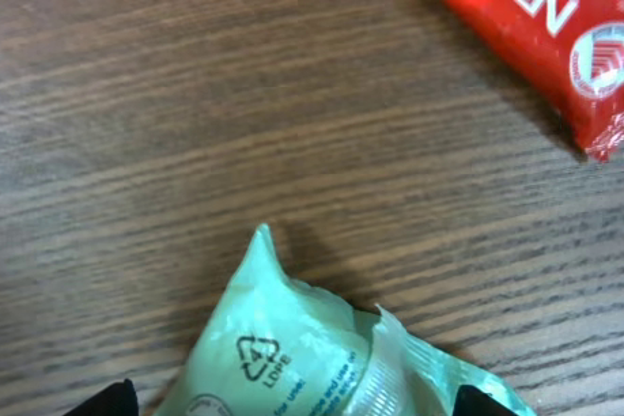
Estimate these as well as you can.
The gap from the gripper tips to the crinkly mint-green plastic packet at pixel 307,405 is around 0.4 inches.
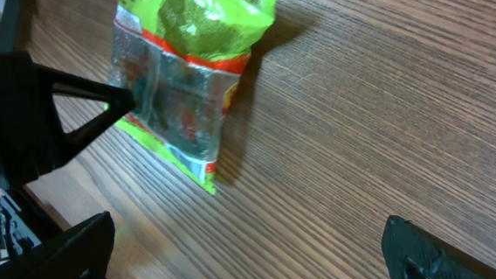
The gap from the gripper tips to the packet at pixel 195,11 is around 5.5 inches.
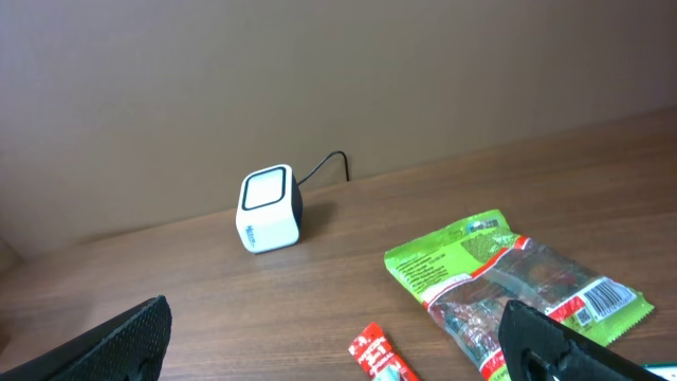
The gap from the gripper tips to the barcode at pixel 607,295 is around 10.3 inches.
